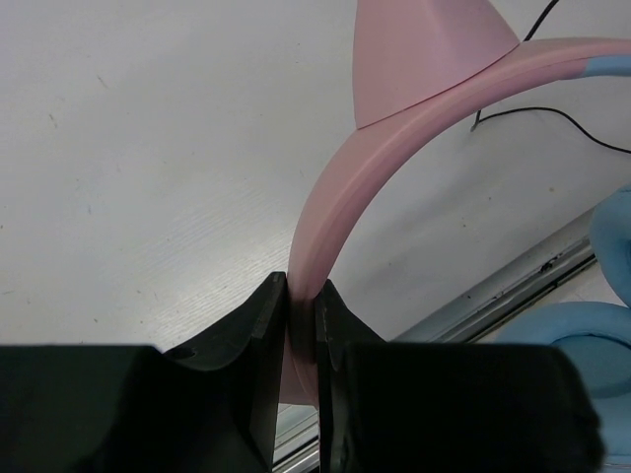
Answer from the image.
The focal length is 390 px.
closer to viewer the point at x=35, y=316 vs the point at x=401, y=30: point at x=401, y=30
